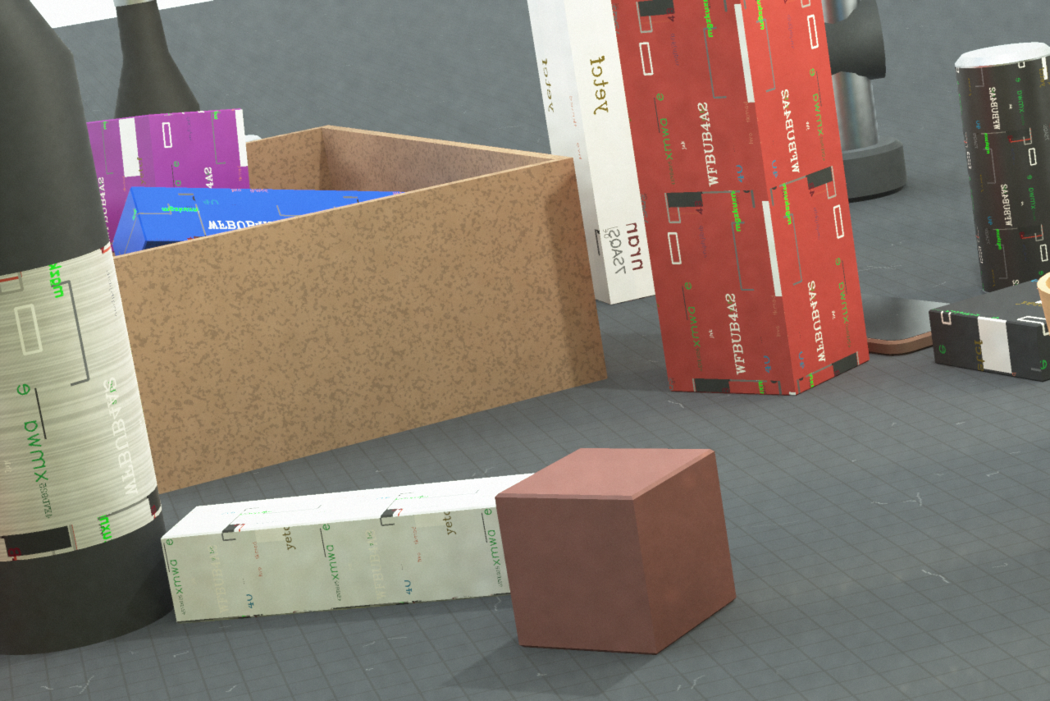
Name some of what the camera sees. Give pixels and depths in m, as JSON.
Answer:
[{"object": "can", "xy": [1008, 158], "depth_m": 1.368}, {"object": "cube", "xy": [616, 549], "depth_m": 0.912}]

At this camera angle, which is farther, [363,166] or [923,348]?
[363,166]

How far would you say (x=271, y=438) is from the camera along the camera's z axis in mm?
1292

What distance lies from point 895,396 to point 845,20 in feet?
1.959

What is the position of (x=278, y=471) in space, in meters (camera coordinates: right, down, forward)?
(-0.123, 0.060, 1.278)

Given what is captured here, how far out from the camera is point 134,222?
1353 mm

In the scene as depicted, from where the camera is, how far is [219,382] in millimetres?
1277

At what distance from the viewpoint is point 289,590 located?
3.388 ft

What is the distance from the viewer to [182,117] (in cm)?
146.3

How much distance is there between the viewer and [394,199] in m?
1.303

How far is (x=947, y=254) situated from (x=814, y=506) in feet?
1.686

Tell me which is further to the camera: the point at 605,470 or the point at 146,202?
the point at 146,202

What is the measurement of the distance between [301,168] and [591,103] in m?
0.233

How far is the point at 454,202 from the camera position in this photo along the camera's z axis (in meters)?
1.316

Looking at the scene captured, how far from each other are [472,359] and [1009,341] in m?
0.280

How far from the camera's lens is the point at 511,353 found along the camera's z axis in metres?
1.340

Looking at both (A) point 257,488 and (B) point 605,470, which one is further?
(A) point 257,488

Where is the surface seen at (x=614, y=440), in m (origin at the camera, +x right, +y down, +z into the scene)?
(0.043, 0.043, 1.231)
